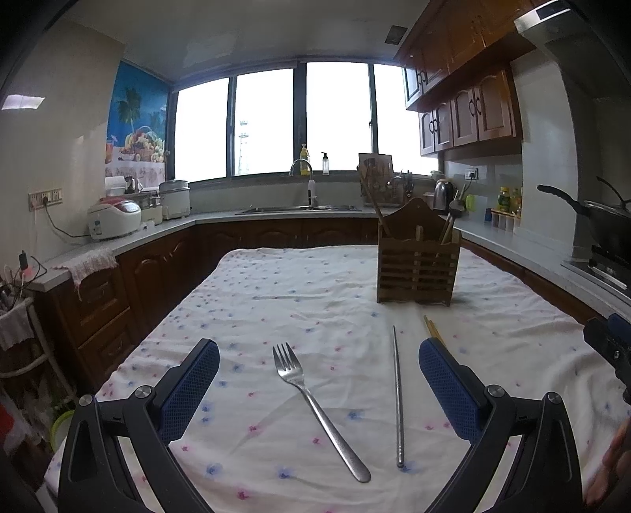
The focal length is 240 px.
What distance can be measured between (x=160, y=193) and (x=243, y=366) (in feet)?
5.989

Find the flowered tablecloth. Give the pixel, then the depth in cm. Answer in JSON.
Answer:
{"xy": [275, 299], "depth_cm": 44.0}

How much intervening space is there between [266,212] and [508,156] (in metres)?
1.603

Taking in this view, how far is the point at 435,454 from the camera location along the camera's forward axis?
14.5cm

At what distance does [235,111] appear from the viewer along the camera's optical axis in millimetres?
1836

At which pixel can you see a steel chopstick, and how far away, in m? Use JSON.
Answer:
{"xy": [398, 399], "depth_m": 0.214}

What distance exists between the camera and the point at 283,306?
1.359 ft

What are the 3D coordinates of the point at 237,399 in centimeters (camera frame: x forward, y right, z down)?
(21.6, -8.6, 13.3)

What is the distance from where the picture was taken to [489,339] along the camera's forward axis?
288 millimetres

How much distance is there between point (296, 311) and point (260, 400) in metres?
0.192

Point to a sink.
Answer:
[299,208]

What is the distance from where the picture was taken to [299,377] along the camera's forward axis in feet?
0.825

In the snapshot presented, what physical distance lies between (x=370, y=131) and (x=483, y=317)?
2.055 meters

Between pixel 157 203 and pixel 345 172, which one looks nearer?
pixel 157 203

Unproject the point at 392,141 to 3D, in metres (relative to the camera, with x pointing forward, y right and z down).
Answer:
(1.919, 0.663, -1.177)

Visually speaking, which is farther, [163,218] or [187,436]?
[163,218]

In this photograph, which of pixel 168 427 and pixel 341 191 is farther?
pixel 341 191

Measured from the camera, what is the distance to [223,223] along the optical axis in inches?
56.18

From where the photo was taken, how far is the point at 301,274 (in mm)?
560

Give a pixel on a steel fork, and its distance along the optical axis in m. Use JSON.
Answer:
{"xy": [315, 406], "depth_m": 0.209}

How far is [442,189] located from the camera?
139.8cm
